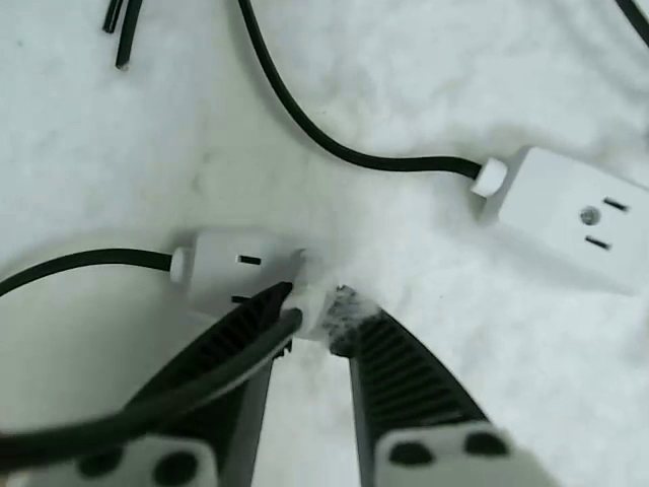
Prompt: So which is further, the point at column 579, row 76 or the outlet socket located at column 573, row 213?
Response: The point at column 579, row 76

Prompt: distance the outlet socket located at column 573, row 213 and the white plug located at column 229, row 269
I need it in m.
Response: 0.101 m

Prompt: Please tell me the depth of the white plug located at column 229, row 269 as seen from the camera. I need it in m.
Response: 0.145 m

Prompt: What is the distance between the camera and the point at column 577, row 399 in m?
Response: 0.141 m

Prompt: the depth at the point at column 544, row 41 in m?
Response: 0.144 m

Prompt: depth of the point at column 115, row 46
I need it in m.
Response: 0.150 m

